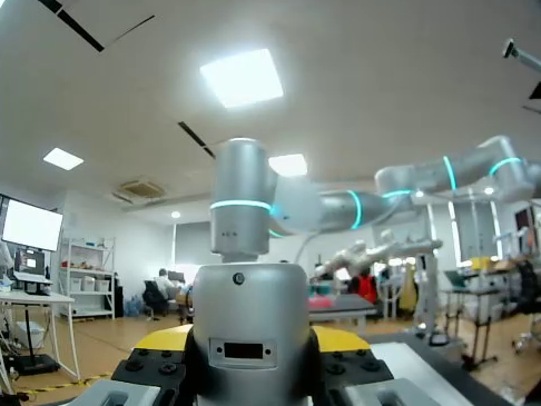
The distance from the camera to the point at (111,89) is 174 cm.
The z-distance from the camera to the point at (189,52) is 159 cm.
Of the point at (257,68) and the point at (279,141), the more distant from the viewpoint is the point at (279,141).
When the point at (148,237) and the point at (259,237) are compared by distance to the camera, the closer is the point at (259,237).
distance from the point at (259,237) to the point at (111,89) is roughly 238 cm
